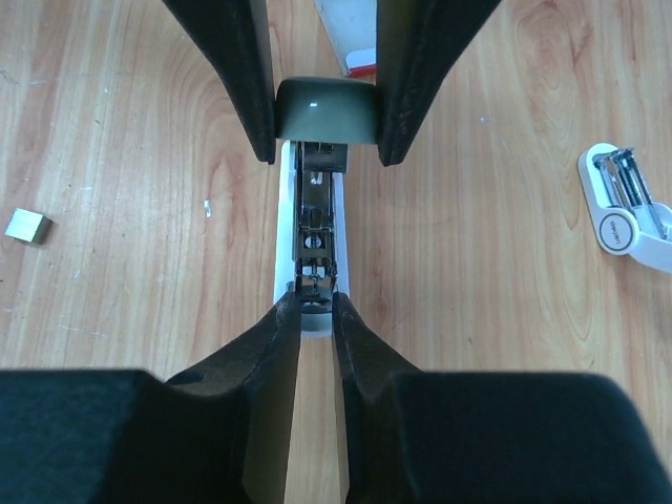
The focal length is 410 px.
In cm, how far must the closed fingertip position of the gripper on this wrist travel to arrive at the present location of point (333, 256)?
1.9

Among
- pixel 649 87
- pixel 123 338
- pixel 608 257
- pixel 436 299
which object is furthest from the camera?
pixel 649 87

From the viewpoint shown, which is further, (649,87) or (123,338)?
(649,87)

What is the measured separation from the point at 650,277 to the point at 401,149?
215 mm

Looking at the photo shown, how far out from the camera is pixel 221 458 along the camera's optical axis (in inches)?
2.18

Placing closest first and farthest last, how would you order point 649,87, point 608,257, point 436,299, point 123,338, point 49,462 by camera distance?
point 49,462 → point 123,338 → point 436,299 → point 608,257 → point 649,87

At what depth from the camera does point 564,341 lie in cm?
22.0

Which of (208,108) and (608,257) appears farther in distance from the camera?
(608,257)

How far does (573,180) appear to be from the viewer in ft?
0.788

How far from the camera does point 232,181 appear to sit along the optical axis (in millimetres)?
208

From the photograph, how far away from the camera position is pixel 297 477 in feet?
0.612

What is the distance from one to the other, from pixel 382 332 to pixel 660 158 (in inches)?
8.30

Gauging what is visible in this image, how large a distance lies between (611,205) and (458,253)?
95 millimetres

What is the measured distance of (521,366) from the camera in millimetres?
213

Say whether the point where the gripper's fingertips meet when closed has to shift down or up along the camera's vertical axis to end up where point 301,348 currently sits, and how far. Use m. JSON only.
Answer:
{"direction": "down", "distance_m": 0.028}

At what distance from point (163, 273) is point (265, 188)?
0.065m

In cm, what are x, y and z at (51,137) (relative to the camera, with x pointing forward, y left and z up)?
(19.8, 13.8, 5.5)

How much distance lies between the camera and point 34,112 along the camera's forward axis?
19.9 cm

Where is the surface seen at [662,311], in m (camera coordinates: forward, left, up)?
(0.232, -0.189, -0.036)

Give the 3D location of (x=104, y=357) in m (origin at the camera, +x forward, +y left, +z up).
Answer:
(0.183, 0.103, -0.049)

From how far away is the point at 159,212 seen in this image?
0.655ft

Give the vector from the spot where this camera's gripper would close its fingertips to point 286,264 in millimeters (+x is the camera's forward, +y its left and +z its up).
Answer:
(2, 11, 14)

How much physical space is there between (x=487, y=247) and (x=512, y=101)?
9.3 cm

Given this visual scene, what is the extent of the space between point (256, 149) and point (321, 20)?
16.5 centimetres

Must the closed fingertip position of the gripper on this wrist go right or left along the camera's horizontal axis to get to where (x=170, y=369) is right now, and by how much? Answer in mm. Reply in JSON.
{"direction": "left", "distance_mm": 68}

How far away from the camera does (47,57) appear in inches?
8.08
